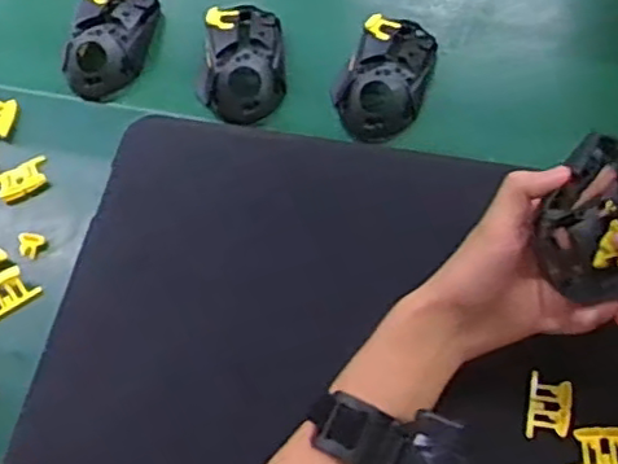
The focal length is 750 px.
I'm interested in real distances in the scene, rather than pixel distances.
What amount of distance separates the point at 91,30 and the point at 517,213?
0.402m

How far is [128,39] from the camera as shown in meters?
0.642

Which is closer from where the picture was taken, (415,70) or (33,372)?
(33,372)

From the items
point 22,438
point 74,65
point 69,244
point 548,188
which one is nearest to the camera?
point 548,188

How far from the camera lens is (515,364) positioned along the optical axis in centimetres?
50.4

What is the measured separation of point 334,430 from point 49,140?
1.136 feet

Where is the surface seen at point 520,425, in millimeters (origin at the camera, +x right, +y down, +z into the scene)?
(138, 126, 484)

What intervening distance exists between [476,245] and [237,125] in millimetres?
259

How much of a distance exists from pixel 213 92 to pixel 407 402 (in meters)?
0.314

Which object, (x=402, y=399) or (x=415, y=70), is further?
(x=415, y=70)

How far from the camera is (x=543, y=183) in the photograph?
1.389 feet

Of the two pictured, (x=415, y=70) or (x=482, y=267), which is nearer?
(x=482, y=267)

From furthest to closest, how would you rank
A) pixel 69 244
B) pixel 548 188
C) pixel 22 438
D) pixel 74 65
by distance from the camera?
pixel 74 65, pixel 69 244, pixel 22 438, pixel 548 188

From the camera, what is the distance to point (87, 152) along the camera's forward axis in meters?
0.614

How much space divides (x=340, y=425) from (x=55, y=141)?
0.343 meters

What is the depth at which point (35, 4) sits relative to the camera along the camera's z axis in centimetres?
118.0

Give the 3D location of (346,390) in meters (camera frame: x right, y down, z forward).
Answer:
(0.023, 0.096, 0.454)

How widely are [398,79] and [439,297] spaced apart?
0.731 feet

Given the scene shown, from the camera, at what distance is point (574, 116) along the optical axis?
0.829 metres

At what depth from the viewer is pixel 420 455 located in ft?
1.373

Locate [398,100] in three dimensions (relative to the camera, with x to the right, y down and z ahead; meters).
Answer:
(0.072, -0.105, 0.599)

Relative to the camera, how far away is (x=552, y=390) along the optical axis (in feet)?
1.601

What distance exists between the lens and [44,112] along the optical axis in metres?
0.635
